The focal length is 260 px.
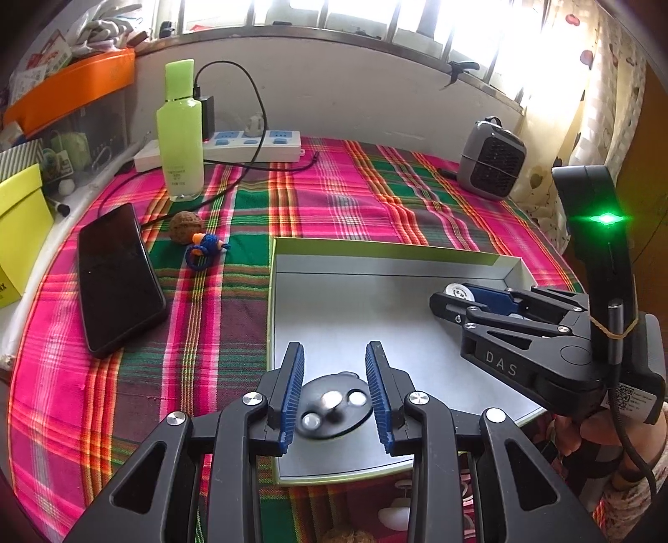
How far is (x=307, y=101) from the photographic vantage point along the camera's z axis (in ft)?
1.36

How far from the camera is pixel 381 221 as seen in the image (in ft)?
0.86

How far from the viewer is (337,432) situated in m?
0.11

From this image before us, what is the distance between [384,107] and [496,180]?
280 mm

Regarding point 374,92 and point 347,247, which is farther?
point 374,92

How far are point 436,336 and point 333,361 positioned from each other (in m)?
0.08

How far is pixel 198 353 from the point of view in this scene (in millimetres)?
142

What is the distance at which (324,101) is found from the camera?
42.1 cm

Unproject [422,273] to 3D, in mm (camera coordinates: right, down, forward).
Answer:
(77, -9, 213)

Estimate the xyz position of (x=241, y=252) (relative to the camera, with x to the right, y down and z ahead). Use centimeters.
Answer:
(-7.5, -2.6, 20.0)

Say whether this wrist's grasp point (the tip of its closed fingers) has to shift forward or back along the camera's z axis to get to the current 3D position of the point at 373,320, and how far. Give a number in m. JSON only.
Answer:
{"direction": "forward", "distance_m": 0.051}

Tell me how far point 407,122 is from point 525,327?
0.54m

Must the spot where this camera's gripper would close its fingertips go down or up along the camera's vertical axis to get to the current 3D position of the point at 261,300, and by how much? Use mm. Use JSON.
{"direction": "up", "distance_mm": 23}

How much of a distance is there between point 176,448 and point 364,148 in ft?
1.56

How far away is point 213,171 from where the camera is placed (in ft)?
0.94

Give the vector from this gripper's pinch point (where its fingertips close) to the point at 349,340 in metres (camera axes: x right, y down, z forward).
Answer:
(0.010, 0.002, 0.038)

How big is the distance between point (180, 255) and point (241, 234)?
0.06 m

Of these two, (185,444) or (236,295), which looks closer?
(185,444)

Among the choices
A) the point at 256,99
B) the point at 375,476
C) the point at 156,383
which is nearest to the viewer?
the point at 375,476

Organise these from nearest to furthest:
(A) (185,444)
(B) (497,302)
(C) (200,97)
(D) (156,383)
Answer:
(A) (185,444)
(D) (156,383)
(B) (497,302)
(C) (200,97)

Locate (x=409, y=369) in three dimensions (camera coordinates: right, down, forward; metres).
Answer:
(0.051, 0.057, 0.161)

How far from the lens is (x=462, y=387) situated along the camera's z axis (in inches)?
6.16

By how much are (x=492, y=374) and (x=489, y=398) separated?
7.8 centimetres

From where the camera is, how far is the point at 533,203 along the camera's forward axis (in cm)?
56.5

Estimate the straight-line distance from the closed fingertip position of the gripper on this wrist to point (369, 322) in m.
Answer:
0.06

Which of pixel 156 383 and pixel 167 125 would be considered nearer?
pixel 156 383

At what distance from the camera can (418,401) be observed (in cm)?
7.6
